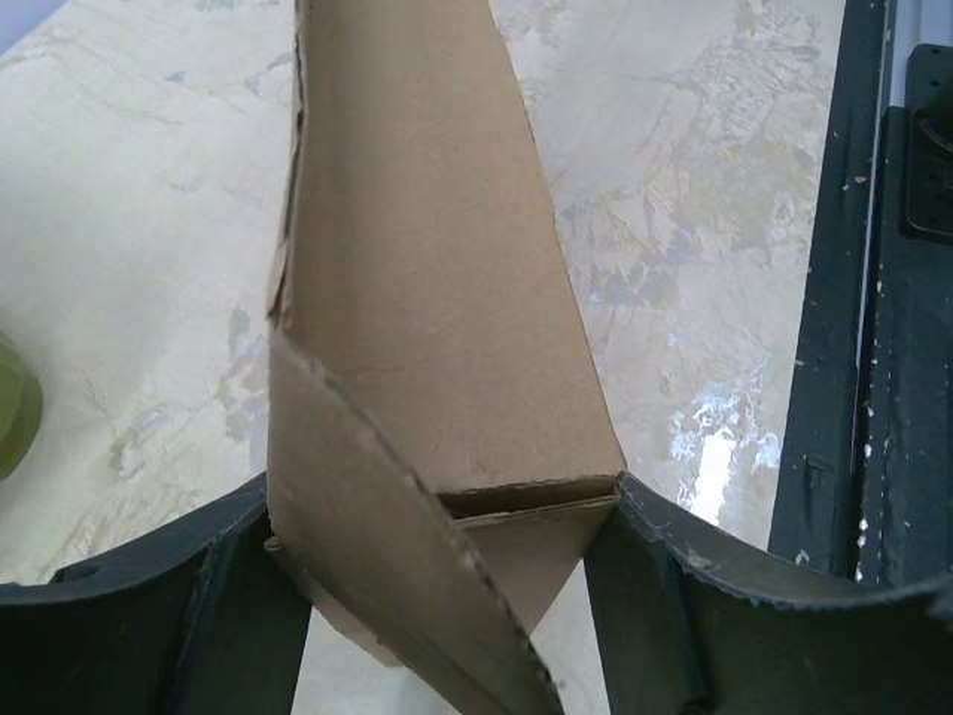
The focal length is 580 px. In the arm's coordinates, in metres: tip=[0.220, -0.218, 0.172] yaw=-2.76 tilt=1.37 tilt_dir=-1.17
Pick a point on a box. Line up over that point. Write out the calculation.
Box: pixel (444, 455)
Going straight down, the gripper lands at: (453, 458)
Offset right in the image ≈ 0.004 m
Offset up in the image ≈ -0.015 m
Image right, in the arm's axes = (cos(yaw), sin(yaw)) = (cos(-2.76), sin(-2.76)) = (-0.928, -0.372)
Image up, in the arm's axes = (-sin(yaw), cos(yaw)) = (0.372, -0.928)
Move = offset right × image right + offset up × image up = 0.004 × (-0.928, -0.372) + (-0.015) × (0.372, -0.928) = (-0.009, 0.012) m
New position = tip + move = (0.220, -0.218) + (-0.009, 0.012) = (0.211, -0.206) m
Distance to move = √((-0.009)² + 0.012²) = 0.015 m
Lined up before the move (within 0.02 m)? 0.015 < 0.02, so yes
